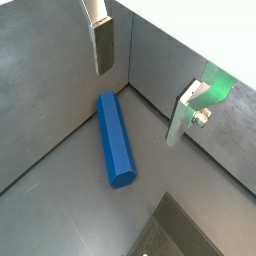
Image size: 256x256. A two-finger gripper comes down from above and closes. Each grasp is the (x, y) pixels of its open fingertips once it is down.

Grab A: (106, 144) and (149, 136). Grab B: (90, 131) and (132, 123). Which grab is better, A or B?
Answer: B

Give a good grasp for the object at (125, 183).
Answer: [[96, 144], [131, 133]]

